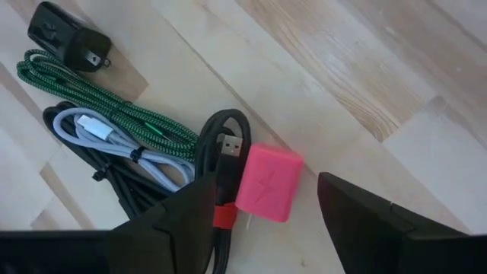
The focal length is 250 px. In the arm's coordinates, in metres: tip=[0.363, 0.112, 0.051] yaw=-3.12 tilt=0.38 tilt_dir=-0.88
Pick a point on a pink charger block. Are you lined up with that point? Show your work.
Pink charger block: at (275, 163)
Spot straight below the gripper: (276, 168)
Offset right in the picture ≈ -0.001 m
Offset up in the picture ≈ 0.003 m
Picture right, in the arm's axes = (cos(yaw), sin(yaw)) = (cos(-3.12), sin(-3.12)) = (-1.000, -0.022)
Picture up, in the arm's axes = (-sin(yaw), cos(yaw)) = (0.022, -1.000)
Move = offset right × picture right + offset up × picture up = -0.001 × (-1.000, -0.022) + 0.003 × (0.022, -1.000) = (0.001, -0.003) m
New position = tip + move = (0.363, 0.112) + (0.001, -0.003) = (0.364, 0.109) m
Length of the move = √(0.001² + (-0.003)²) = 0.003 m
Lined up (within 0.02 m)? 0.003 < 0.02, so yes
